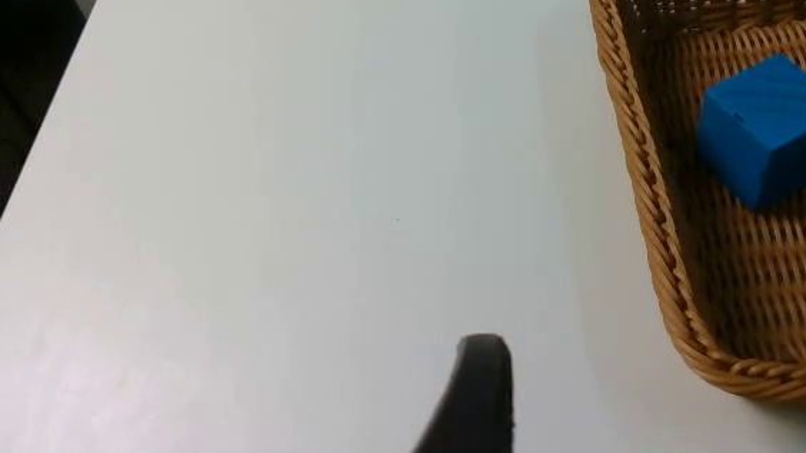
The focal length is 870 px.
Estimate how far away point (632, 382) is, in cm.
42.0
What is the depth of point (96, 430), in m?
0.436
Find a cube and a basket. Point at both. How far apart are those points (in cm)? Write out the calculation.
Cube: at (772, 130), depth: about 43.3 cm
Basket: at (643, 170), depth: about 42.4 cm
Difference across the image: about 6.7 cm
Depth difference = 43.3 - 42.4 = 0.9 cm
Straight-line distance = sqrt(difference across the image^2 + depth difference^2) = sqrt(6.7^2 + 0.9^2) = 6.8 cm
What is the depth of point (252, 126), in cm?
56.5
